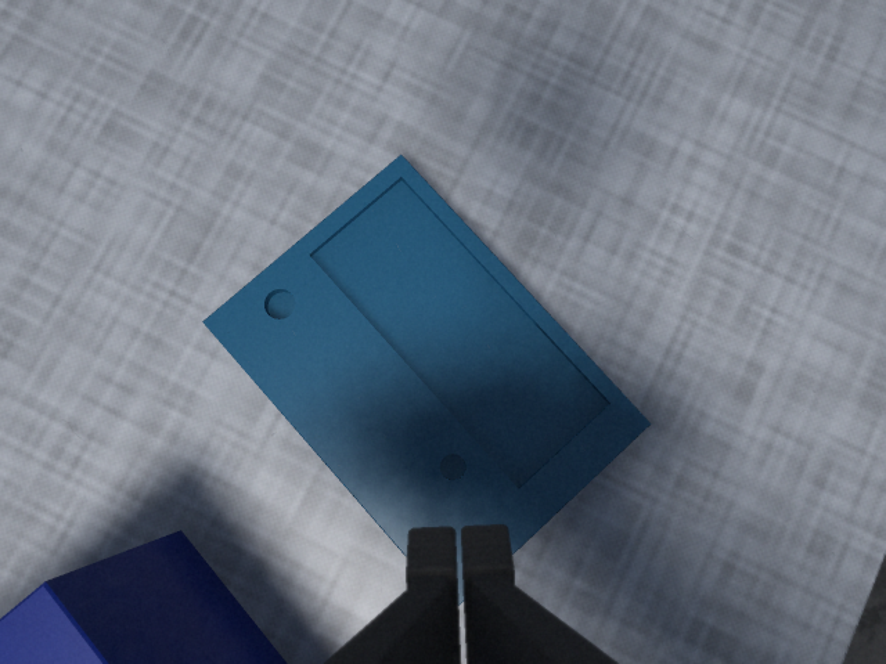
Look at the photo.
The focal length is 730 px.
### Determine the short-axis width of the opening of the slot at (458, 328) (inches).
2.1

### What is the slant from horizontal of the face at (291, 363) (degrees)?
0

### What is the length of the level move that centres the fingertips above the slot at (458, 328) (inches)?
3.0

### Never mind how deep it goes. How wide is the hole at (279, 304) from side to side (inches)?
0.5

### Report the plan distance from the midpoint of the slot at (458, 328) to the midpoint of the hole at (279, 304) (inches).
3.0

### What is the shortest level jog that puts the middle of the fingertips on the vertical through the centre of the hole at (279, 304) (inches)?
4.4

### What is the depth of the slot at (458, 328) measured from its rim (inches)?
0.2

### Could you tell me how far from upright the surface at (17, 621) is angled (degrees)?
90

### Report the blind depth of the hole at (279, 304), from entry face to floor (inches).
0.3

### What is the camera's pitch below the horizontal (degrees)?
82

